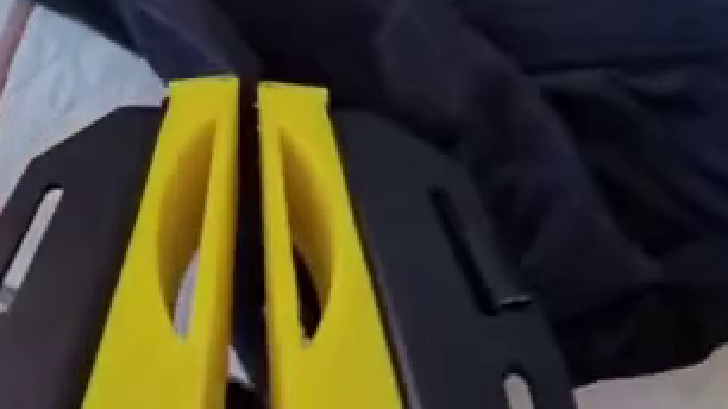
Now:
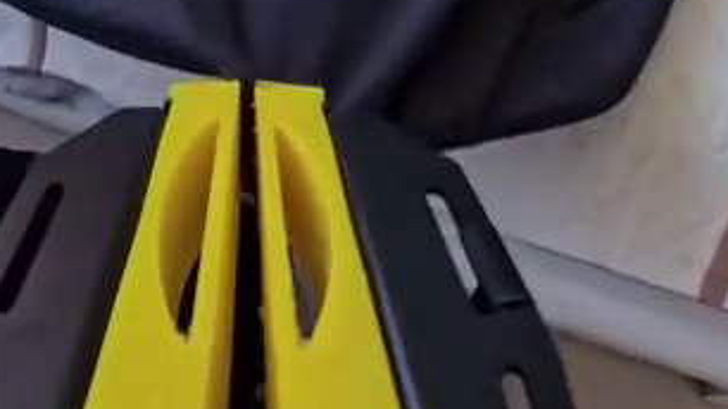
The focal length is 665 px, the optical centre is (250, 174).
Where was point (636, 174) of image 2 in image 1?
out of view
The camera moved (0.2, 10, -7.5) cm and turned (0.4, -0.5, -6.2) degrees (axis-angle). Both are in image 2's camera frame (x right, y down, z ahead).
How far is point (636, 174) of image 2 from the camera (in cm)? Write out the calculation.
Same point in image 1: out of view, so can't triangulate
Depth ≈ 25.1 cm
